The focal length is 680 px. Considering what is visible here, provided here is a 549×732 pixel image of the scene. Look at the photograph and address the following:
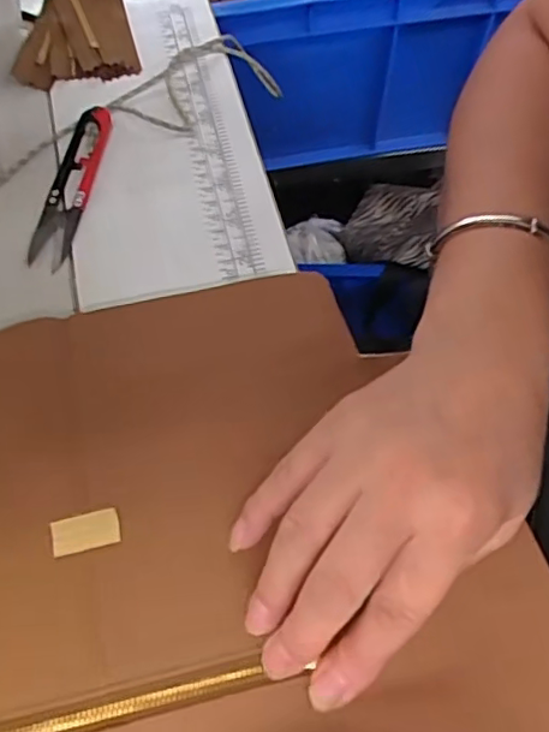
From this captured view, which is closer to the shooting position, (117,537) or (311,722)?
(311,722)

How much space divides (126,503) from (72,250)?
13.9cm

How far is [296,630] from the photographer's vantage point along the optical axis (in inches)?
9.77

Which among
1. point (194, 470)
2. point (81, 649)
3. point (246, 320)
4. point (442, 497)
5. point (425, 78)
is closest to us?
point (442, 497)

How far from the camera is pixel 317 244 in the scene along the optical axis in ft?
2.970

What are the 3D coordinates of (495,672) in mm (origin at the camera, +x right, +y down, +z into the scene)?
(81, 112, 254)

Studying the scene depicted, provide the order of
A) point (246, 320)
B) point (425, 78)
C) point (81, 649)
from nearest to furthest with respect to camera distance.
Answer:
point (81, 649)
point (246, 320)
point (425, 78)

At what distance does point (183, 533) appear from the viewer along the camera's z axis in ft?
0.926

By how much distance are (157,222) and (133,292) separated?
0.151 feet

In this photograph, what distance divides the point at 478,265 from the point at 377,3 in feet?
1.181

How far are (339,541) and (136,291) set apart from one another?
16.4cm

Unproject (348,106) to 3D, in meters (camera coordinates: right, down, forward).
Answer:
(0.073, -0.255, 0.655)

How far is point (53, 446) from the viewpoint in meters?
0.291

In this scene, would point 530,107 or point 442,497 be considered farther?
point 530,107

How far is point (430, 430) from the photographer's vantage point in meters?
0.247

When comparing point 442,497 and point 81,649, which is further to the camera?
point 81,649

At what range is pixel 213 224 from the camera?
0.355 m

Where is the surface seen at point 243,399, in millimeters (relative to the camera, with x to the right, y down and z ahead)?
(-14, 15, 307)

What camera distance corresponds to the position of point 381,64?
2.019 ft

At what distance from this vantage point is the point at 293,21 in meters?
0.549

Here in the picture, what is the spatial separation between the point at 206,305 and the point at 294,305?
0.144 ft

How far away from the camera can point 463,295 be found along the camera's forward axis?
0.290 m

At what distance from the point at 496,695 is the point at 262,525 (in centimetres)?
10.4
